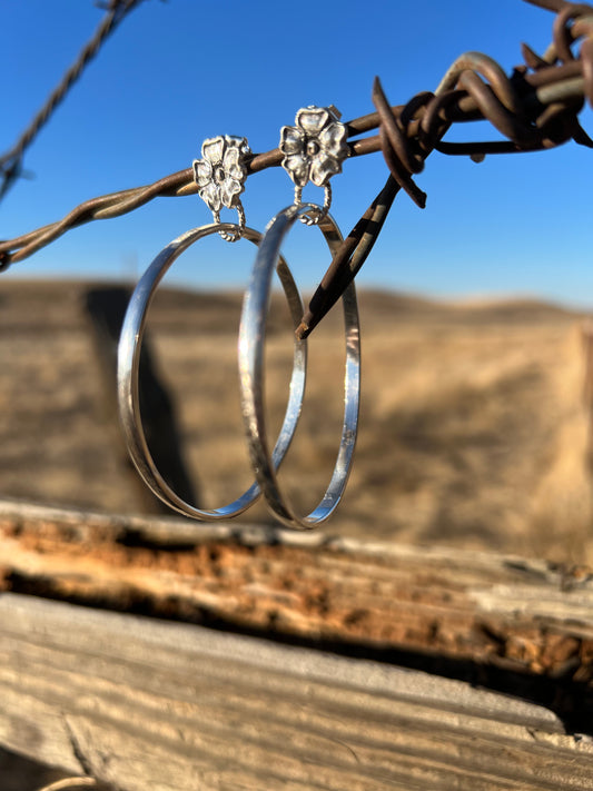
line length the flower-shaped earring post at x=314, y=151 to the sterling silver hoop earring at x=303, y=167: 0.3 cm
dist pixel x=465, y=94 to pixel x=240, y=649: 12.2 cm
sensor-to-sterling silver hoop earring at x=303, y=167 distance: 12.9 cm
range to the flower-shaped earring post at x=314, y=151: 12.8 cm
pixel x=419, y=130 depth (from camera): 12.1 cm
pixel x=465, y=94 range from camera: 11.8 cm
